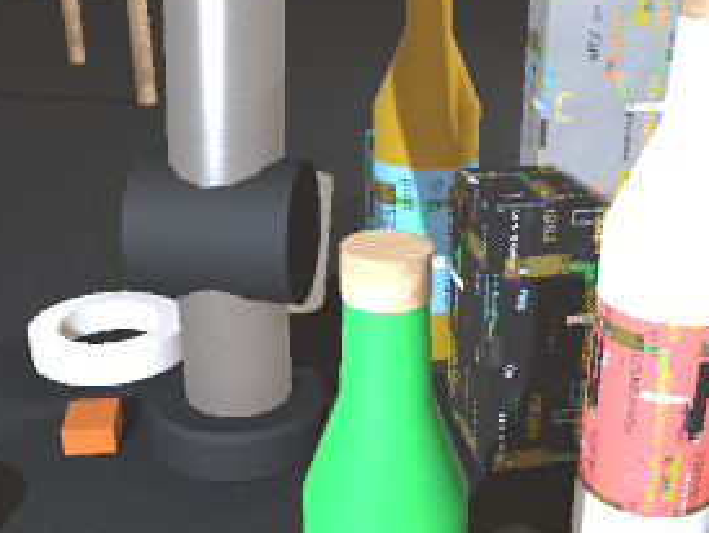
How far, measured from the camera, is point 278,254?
1.768ft

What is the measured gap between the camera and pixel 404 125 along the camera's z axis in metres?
0.675

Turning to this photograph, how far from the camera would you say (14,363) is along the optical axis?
74.3cm

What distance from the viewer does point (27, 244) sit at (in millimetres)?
977

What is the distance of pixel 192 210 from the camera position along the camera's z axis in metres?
0.546
